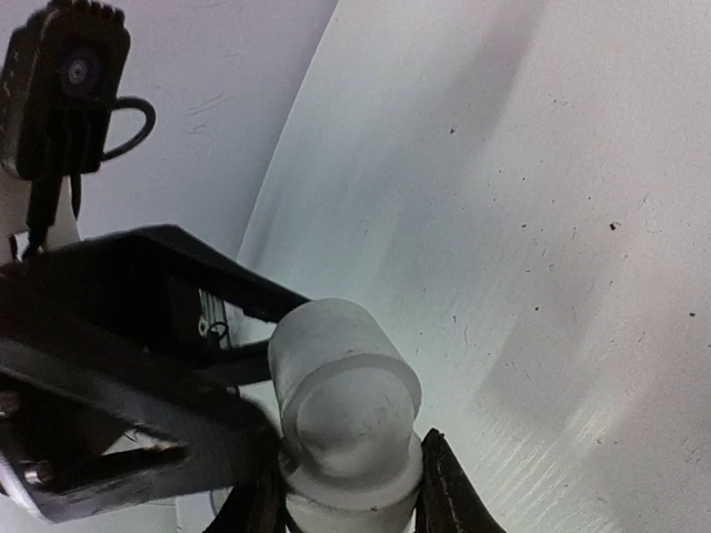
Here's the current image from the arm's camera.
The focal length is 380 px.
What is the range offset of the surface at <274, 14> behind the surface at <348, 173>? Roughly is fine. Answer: about 5 inches
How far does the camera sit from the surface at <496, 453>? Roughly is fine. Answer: about 5 inches
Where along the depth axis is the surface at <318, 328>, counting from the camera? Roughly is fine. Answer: about 4 inches
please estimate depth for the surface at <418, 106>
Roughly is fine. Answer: about 9 inches
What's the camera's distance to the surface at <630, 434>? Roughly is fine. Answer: about 3 inches
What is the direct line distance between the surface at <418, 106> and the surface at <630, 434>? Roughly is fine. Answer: about 8 inches
